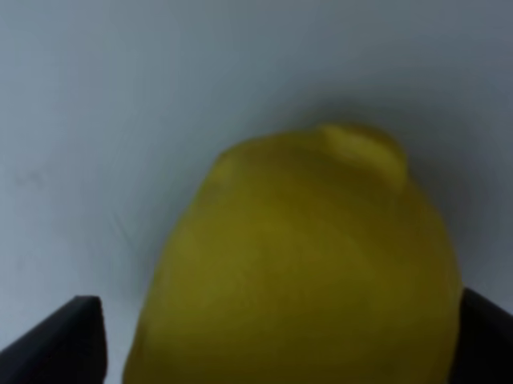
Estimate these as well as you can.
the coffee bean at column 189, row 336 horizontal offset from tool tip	can't see any coffee bean
